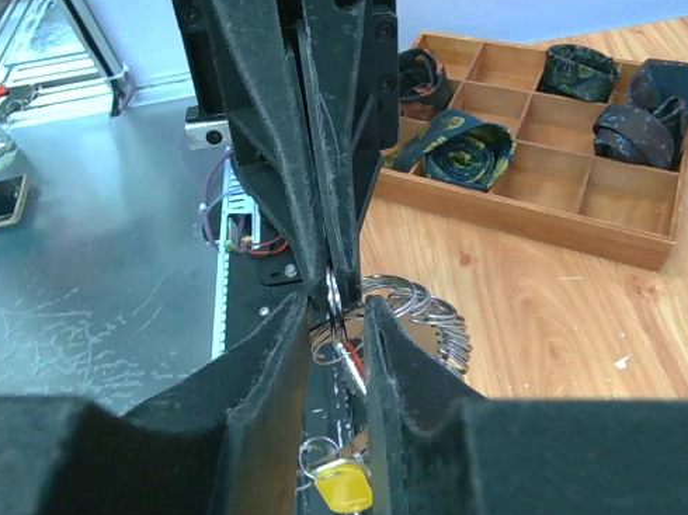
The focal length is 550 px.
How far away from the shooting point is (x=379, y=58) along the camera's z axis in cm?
18.1

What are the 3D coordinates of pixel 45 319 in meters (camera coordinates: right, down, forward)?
(-0.323, 0.067, 0.599)

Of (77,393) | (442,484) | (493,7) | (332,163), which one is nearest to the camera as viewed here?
(442,484)

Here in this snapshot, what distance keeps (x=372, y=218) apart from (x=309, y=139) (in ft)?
1.549

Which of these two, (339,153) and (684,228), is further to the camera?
(684,228)

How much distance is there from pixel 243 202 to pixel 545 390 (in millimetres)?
391

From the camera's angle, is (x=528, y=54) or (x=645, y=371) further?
(x=528, y=54)

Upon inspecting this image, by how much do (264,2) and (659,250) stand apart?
1.571 ft

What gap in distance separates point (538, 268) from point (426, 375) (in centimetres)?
49.0

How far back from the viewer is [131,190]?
0.698 m

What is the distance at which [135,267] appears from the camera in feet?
2.045

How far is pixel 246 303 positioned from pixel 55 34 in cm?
71.7

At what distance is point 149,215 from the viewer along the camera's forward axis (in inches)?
26.22

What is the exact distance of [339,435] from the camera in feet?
1.583

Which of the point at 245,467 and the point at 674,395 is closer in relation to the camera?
the point at 245,467

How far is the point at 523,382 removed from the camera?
1.581 ft

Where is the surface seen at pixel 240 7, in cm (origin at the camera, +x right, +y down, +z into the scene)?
(-2.7, -6.5, 14.1)

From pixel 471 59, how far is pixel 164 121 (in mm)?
432

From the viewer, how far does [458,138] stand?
0.577 m

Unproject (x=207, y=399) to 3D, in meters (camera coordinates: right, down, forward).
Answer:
(-0.020, 0.020, 0.079)

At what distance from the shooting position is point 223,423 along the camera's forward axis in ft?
0.214

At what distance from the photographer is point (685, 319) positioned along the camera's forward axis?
49.0 centimetres

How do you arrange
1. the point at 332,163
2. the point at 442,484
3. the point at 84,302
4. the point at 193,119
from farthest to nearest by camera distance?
1. the point at 84,302
2. the point at 193,119
3. the point at 332,163
4. the point at 442,484
